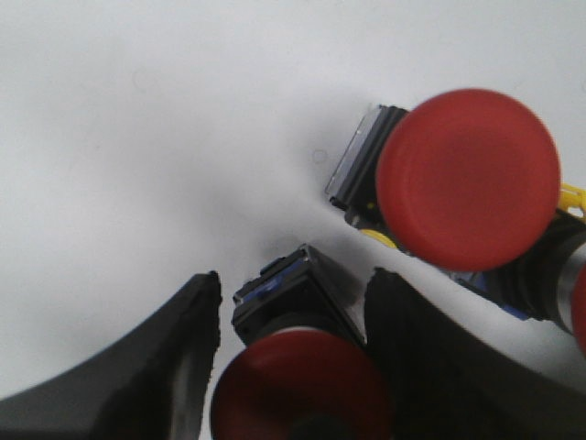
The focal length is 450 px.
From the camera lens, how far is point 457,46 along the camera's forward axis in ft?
0.543

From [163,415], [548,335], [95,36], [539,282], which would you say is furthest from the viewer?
[548,335]

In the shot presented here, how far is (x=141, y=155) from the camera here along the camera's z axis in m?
0.161

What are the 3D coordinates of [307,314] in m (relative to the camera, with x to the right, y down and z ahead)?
(0.004, 0.034, 0.133)

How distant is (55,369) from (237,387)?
0.105 m

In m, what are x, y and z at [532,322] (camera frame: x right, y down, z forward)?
(0.093, 0.048, 0.177)

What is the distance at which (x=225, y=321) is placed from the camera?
16.7 cm

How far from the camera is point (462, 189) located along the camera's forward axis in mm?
93

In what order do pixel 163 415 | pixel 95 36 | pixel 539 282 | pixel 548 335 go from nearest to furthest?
pixel 163 415 < pixel 539 282 < pixel 95 36 < pixel 548 335

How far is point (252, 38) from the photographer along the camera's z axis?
0.160m

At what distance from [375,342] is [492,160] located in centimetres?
5.5

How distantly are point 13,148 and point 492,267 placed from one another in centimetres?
15.6

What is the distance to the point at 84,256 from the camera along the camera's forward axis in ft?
0.532

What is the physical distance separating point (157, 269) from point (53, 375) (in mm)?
54

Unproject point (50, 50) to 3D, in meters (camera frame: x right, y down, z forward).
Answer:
(-0.084, -0.051, 0.156)

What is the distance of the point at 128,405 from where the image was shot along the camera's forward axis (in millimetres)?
64

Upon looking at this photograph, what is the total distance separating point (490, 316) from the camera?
0.575 ft

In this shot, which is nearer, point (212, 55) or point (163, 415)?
point (163, 415)

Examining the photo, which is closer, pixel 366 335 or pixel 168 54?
pixel 366 335

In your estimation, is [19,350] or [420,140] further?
[19,350]

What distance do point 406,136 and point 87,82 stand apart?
11.8 centimetres

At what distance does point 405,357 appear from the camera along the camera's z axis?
0.097 metres
